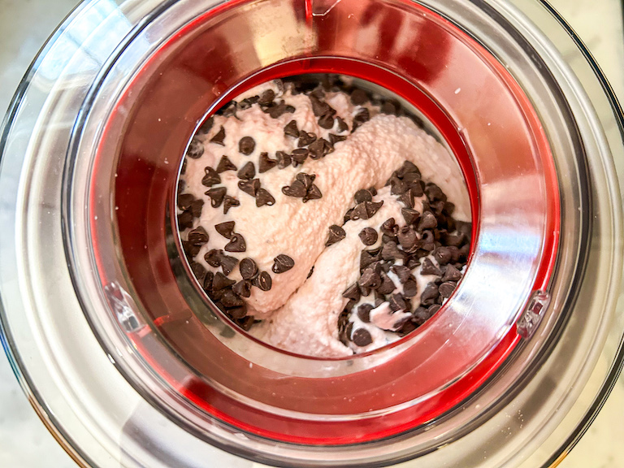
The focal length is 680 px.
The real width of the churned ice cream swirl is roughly 0.120 meters.
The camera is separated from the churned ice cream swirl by 0.278 meters.
